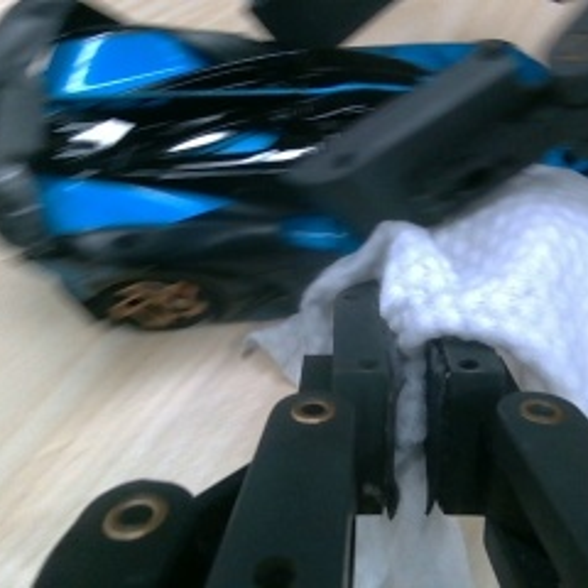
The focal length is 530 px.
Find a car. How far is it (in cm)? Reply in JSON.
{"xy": [138, 128], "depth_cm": 10.3}
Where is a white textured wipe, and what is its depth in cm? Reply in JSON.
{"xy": [523, 297], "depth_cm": 7.8}
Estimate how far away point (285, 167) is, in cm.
10.1
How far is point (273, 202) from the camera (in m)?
0.10
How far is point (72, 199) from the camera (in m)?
0.09
